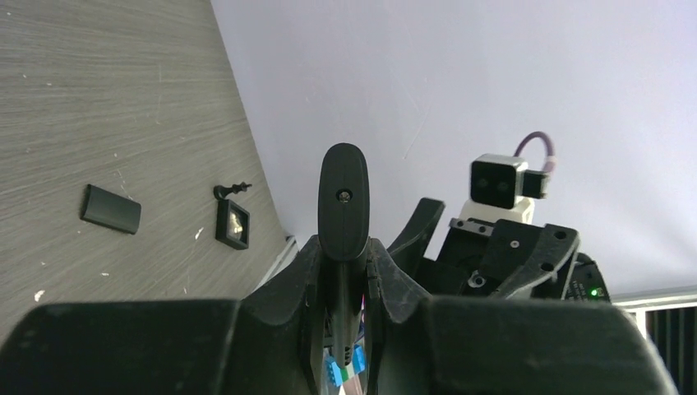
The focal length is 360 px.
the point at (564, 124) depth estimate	71.5 centimetres
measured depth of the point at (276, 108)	77.0 centimetres
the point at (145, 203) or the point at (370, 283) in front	the point at (370, 283)
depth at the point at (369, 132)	77.0 centimetres
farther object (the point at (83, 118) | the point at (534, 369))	the point at (83, 118)
